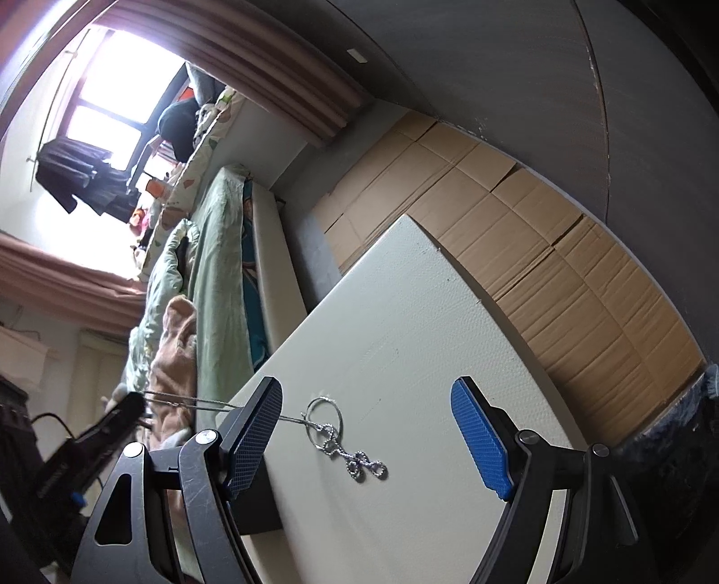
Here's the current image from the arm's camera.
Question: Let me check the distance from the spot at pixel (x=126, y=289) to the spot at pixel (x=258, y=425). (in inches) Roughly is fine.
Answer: Approximately 87 in

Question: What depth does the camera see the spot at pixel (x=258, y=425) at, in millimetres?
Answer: Approximately 89 mm

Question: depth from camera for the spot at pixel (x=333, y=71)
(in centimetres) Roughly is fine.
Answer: Approximately 102 cm

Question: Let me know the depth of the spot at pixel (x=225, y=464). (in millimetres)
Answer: Approximately 67 mm

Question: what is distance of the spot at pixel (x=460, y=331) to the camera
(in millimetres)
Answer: Approximately 176 mm

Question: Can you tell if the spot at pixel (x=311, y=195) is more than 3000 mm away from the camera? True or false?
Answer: False

